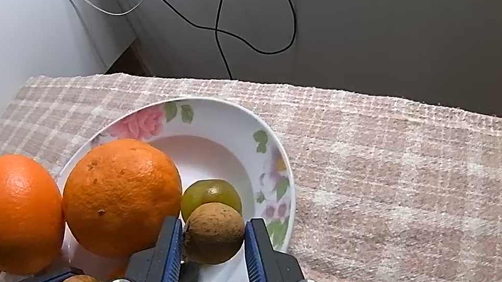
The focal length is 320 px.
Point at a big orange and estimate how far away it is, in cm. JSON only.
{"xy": [120, 194], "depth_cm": 15.4}
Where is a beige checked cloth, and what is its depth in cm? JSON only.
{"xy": [378, 222], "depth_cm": 15.8}
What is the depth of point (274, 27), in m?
0.522
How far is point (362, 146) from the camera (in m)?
0.192
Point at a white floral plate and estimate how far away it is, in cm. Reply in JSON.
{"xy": [212, 138], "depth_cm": 21.2}
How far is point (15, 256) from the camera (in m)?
0.143
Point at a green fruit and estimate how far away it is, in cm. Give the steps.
Pixel: (203, 192)
Edge pixels: (181, 202), (238, 194)
Size in pixels = √((238 - 181)² + (202 - 194)²) = 58 px
Actual size ≈ 3.1 cm
Depth = focal length · actual size / size in pixels = 320 · 3.1 / 58 = 17.1 cm
